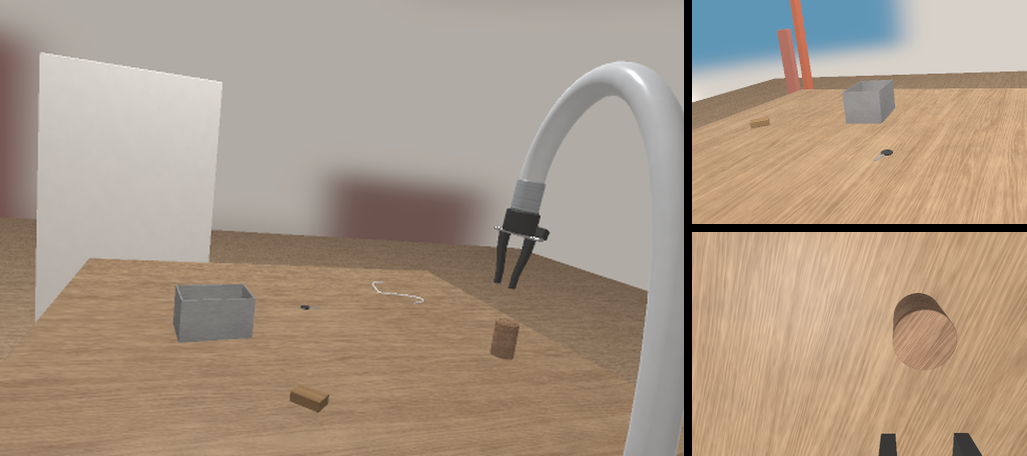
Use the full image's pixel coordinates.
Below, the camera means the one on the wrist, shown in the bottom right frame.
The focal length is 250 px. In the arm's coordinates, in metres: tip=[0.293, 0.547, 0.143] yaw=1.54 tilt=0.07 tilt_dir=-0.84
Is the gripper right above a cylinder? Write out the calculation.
Cylinder: pixel (922, 332)
Spot straight below the gripper: (909, 339)
Error right in the image ≈ 0.006 m
Error up in the image ≈ 0.033 m
Image right, in the arm's axes = (cos(yaw), sin(yaw)) = (cos(1.54), sin(1.54)) = (0.031, 1.000)
Image up, in the arm's axes = (-sin(yaw), cos(yaw)) = (-1.000, 0.031)
Move = error right · image right + error up · image up = 0.006 · (0.031, 1.000) + 0.033 · (-1.000, 0.031) = (-0.033, 0.007) m
New position = tip + move = (0.293, 0.547) + (-0.033, 0.007) = (0.260, 0.554) m
Distance to move = √((-0.033)² + 0.007²) = 0.034 m
Lined up (within 0.02 m)? 0.034 ≥ 0.02, so no
